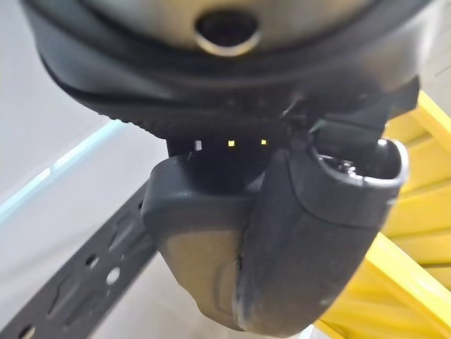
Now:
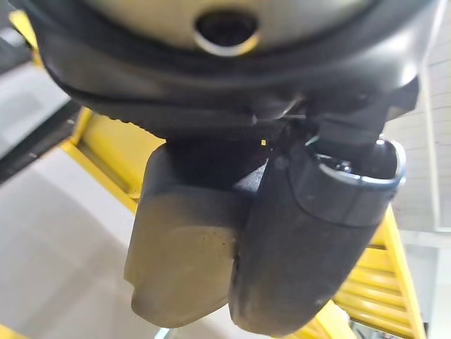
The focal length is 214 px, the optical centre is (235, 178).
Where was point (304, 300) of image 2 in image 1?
on the gripper
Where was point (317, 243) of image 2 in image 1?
on the gripper
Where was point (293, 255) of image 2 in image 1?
on the gripper
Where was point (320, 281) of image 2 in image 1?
on the gripper
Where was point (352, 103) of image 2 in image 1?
on the gripper
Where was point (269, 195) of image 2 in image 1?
on the gripper
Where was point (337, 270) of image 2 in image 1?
on the gripper
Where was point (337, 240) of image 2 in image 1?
on the gripper
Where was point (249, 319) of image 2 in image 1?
on the gripper
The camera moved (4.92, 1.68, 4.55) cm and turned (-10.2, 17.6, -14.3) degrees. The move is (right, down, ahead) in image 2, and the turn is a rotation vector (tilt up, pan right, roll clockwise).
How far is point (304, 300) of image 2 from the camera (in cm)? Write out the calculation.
Match in image 1: it moves with the camera, so can't triangulate
Estimated depth ≈ 8.0 cm
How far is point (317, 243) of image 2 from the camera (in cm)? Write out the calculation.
Match in image 1: it moves with the camera, so can't triangulate
Estimated depth ≈ 6.6 cm
